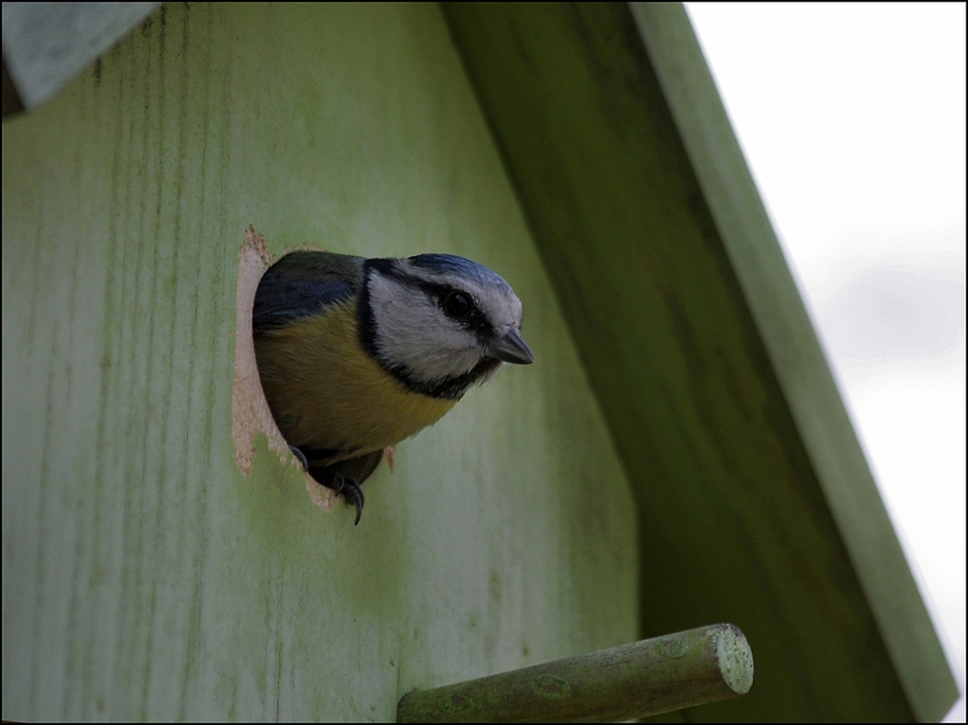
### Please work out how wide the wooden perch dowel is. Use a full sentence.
The wooden perch dowel has a width of 1.0 centimetres.

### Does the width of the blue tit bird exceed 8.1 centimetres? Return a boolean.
false

